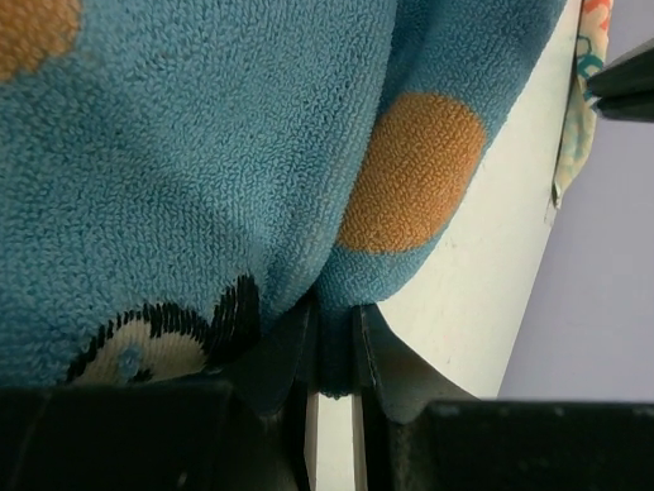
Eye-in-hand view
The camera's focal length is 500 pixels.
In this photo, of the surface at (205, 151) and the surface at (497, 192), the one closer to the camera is the surface at (205, 151).
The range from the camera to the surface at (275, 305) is 129mm.
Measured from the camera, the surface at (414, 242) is 133mm away.
